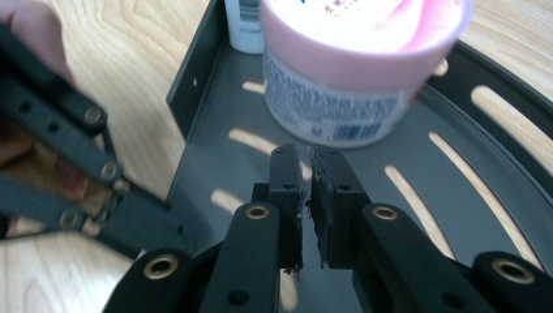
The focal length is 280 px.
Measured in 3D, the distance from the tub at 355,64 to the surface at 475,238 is 0.108 metres.
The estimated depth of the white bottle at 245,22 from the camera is 0.184 metres.
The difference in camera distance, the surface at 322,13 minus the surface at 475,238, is -0.023 metres.
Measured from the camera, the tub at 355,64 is 0.112 metres away.
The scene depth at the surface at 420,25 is 0.117 metres.
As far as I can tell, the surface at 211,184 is 0.155 metres from the camera.
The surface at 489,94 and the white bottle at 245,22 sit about 0.163 metres from each other.
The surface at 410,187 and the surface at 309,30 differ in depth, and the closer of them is the surface at 309,30.
